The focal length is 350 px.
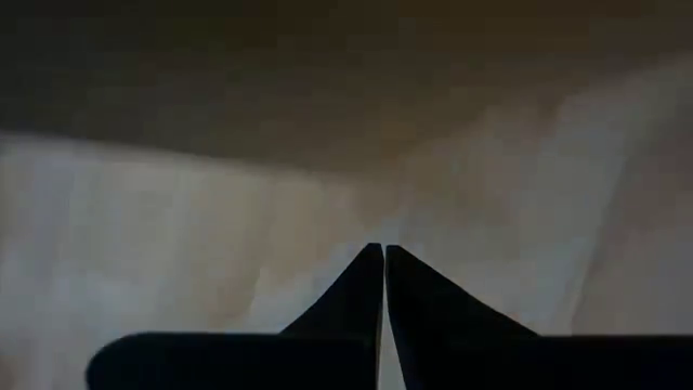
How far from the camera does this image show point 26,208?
0.310 metres

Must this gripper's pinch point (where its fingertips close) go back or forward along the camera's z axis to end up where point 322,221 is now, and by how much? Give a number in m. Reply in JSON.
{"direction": "forward", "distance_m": 0.142}

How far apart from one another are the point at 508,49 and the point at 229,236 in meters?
0.236

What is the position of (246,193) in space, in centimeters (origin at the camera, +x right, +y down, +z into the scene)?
(-7.8, -0.4, 26.4)

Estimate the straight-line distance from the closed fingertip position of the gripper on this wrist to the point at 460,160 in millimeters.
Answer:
145

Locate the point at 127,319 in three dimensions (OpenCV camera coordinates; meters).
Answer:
(-0.185, 0.101, 0.289)

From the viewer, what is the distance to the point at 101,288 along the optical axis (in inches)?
11.59

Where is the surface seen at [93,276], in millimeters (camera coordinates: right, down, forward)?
(-218, 67, 296)

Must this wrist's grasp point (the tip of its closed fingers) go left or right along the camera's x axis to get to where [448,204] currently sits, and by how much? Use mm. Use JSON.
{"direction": "right", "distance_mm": 56}

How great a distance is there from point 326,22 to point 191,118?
12.8 centimetres

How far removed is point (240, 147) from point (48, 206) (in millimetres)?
193

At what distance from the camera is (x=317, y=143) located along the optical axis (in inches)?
9.95

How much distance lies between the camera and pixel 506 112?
0.226 metres

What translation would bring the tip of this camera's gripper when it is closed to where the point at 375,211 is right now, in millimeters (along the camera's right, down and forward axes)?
(8, -10, 134)

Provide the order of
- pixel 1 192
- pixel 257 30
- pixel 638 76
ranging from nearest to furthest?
pixel 638 76
pixel 257 30
pixel 1 192

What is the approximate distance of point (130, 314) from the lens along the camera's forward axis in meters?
0.288

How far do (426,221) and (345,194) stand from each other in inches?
2.30

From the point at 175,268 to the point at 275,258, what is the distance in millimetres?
87

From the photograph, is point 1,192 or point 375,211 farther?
point 1,192

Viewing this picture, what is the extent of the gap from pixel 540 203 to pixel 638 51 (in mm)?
107

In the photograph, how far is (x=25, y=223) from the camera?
1.019 ft

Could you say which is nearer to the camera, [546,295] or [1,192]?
[546,295]

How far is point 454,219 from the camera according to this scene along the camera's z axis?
233mm

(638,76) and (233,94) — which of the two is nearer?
(638,76)

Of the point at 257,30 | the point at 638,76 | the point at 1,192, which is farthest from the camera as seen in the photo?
the point at 1,192

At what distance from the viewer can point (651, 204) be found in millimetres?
209

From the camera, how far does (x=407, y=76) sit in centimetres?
23.9
